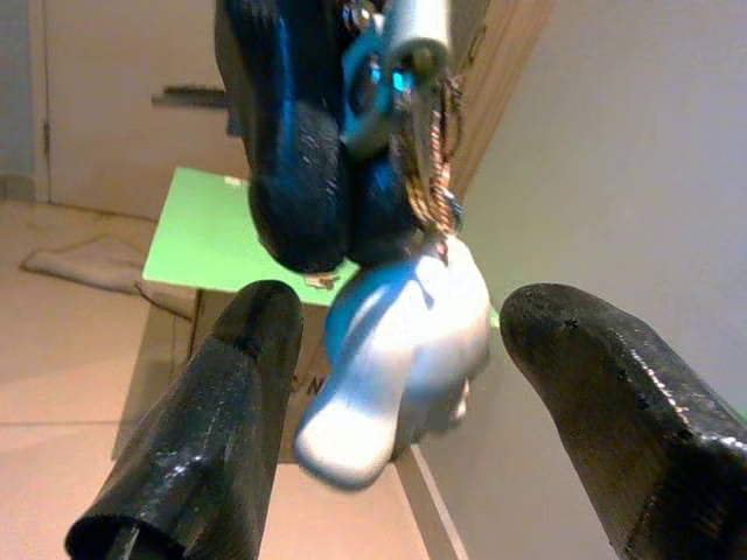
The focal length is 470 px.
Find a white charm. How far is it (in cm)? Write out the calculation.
Location: (397, 351)
Edges: (370, 484), (430, 250)
Size in pixels = sqrt((430 - 370)**2 + (484 - 250)**2) = 242 px
Real size ~ 4.4 cm
Depth = focal length * real size / size in pixels = 470 * 4.4 / 242 = 8.5 cm
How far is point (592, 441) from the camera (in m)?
0.074
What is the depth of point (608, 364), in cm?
6.9
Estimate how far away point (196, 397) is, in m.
0.062
